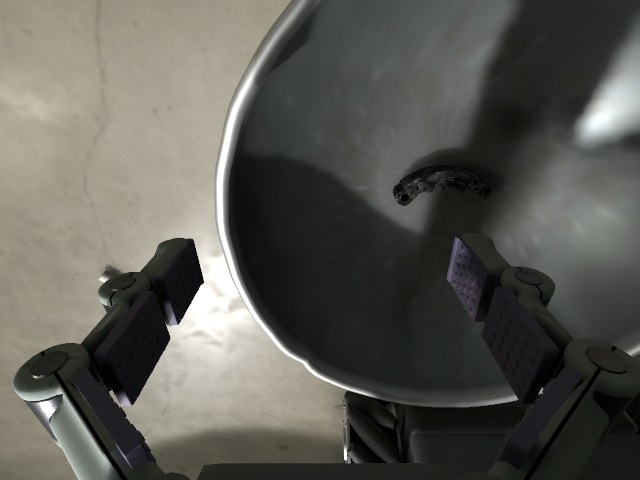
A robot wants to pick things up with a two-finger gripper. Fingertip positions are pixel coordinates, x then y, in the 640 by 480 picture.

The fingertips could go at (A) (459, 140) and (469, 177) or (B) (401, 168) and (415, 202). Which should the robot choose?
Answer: B

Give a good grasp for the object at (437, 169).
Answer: [[437, 195], [441, 153]]

